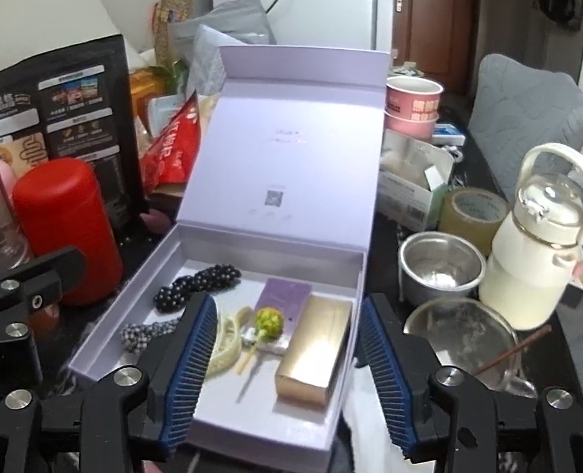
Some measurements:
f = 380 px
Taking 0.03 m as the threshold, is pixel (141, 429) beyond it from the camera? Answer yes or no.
yes
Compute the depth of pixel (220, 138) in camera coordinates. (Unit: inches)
about 18.3 in
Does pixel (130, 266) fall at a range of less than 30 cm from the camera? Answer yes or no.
no
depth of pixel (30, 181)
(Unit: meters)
about 0.333 m
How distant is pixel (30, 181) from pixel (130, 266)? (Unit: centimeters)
about 17.3 cm
